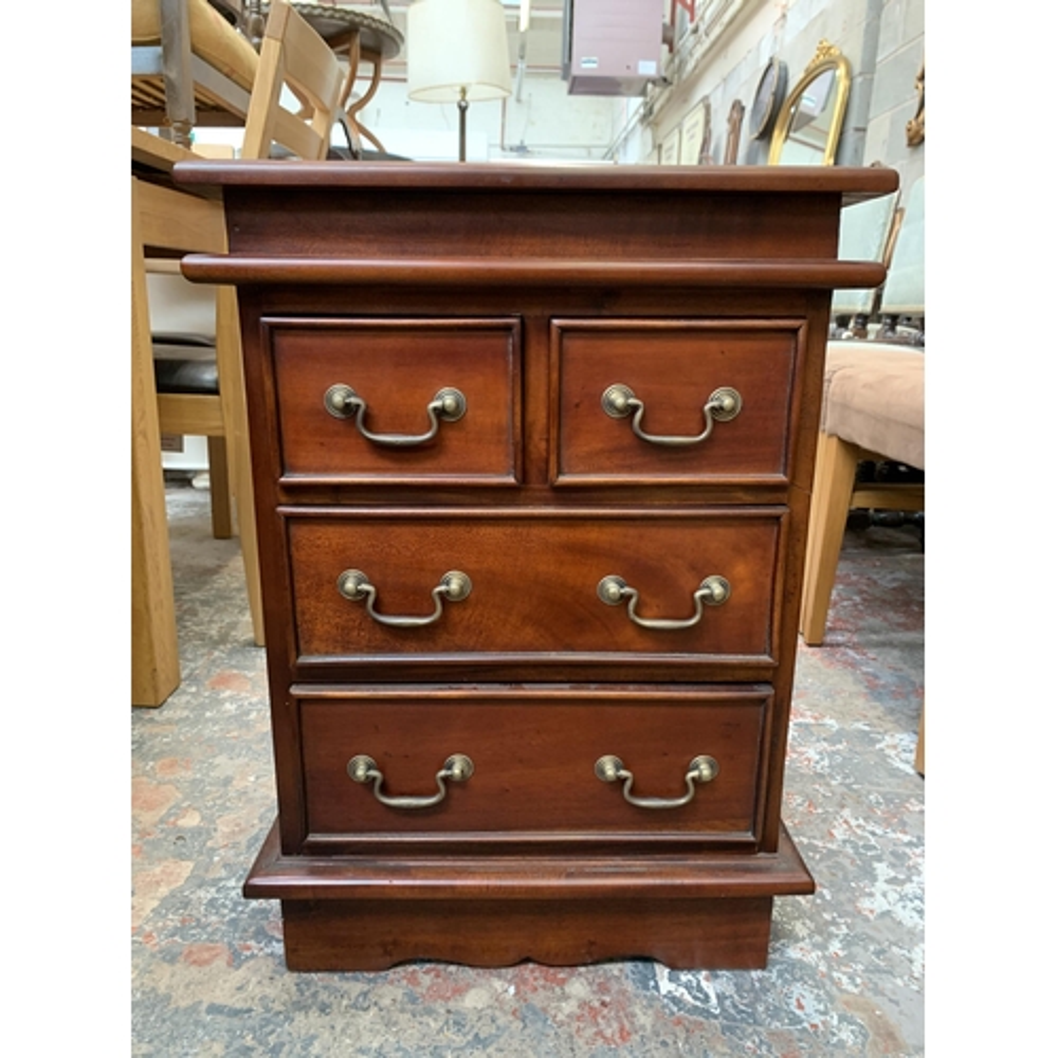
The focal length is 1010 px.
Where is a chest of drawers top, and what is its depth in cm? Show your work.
Location: (536, 225)
Edge pixels: (174, 174), (885, 193)
Size in the image = √((885 - 174)² + (193 - 174)²) = 711 px
Physical size ≈ 50.8 cm
Depth = focal length · physical size / size in the image = 1010 · 50.8 / 711 = 72.2 cm
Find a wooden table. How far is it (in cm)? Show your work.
Location: (149, 487)
Edge pixels: (157, 703), (170, 144)
Size in the image = √((170 - 157)² + (703 - 144)²) = 559 px
Physical size ≈ 67.3 cm
Depth = focal length · physical size / size in the image = 1010 · 67.3 / 559 = 121.6 cm
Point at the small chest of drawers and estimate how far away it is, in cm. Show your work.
Location: (532, 544)
Edge pixels: (525, 957), (538, 170)
Size in the image = √((538 - 525)² + (957 - 170)²) = 787 px
Physical size ≈ 60.7 cm
Depth = focal length · physical size / size in the image = 1010 · 60.7 / 787 = 77.9 cm
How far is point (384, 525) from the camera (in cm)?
77.4
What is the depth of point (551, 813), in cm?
83.1
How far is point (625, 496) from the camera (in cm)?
77.2
